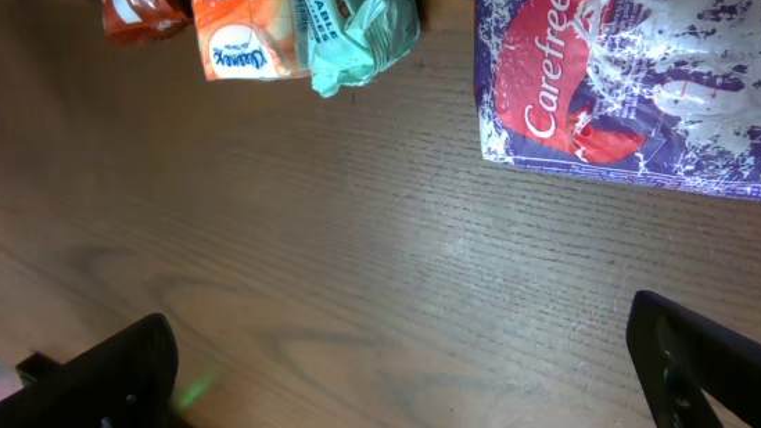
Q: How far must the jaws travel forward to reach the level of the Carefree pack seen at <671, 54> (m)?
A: approximately 0.040 m
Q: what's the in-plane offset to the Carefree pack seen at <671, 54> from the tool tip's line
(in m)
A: right 0.069 m and up 0.053 m
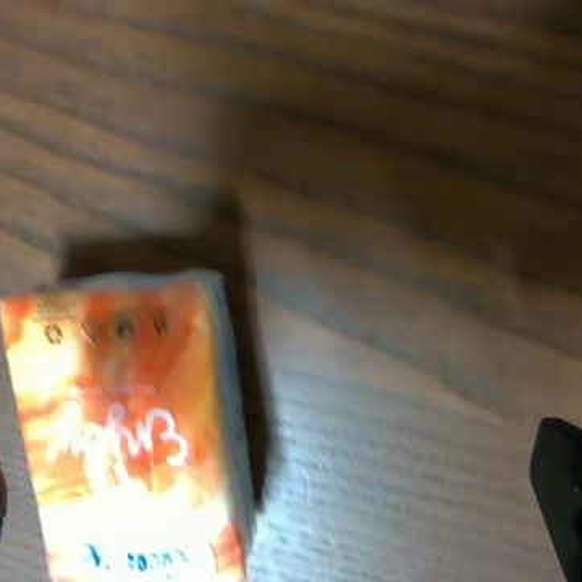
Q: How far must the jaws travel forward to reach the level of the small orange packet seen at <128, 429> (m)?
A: approximately 0.021 m
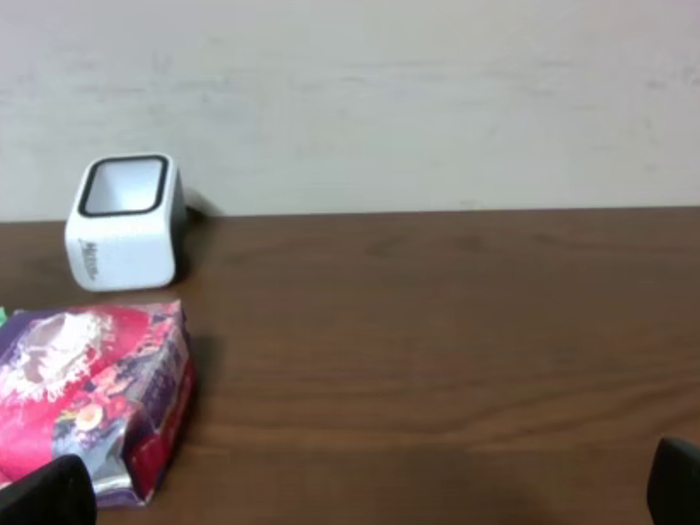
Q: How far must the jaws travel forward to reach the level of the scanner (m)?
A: approximately 0.375 m
